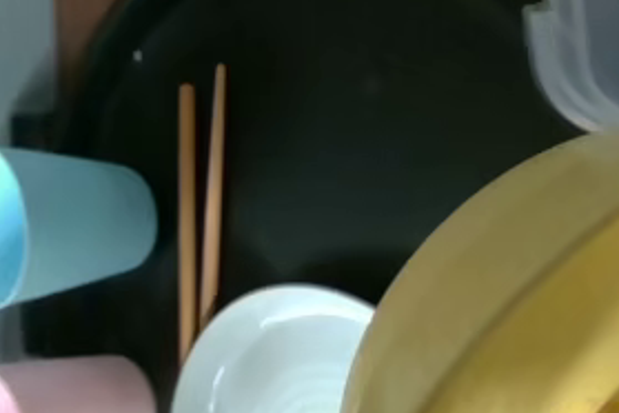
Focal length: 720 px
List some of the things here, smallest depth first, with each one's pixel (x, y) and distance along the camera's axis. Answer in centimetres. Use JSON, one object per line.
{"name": "wooden chopstick", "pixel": [211, 229], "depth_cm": 35.9}
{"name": "wooden chopstick", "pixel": [187, 180], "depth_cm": 36.7}

